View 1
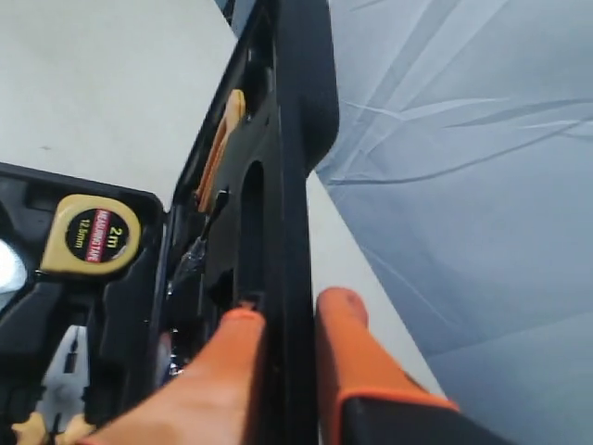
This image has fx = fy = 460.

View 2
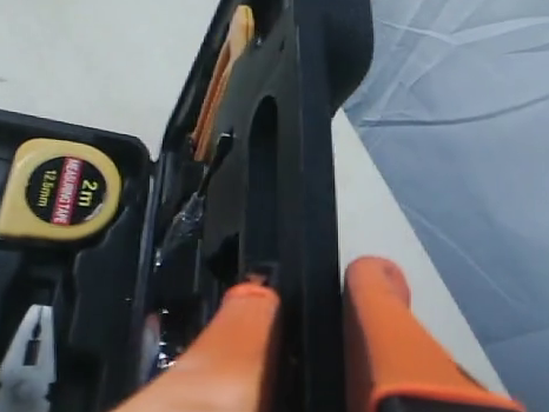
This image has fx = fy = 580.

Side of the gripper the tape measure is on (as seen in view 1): left
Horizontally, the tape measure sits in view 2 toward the left.
